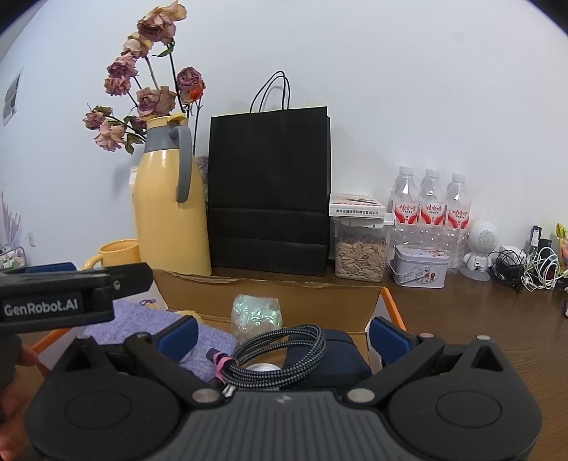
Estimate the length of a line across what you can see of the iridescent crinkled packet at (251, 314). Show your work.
Actual size ≈ 5.9 cm
Edges: (231, 323), (279, 303)
Size in the image = √((279 − 231)² + (323 − 303)²) = 52 px
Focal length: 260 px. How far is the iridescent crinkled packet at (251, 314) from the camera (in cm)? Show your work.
Depth = focal length × actual size ÷ size in the image = 260 × 5.9 ÷ 52 = 29.5 cm
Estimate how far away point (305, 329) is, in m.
0.228
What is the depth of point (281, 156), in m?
0.481
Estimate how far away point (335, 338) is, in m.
0.246
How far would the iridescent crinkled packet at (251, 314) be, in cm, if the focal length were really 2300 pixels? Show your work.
Depth = focal length × actual size ÷ size in the image = 2300 × 5.9 ÷ 52 = 261.0 cm
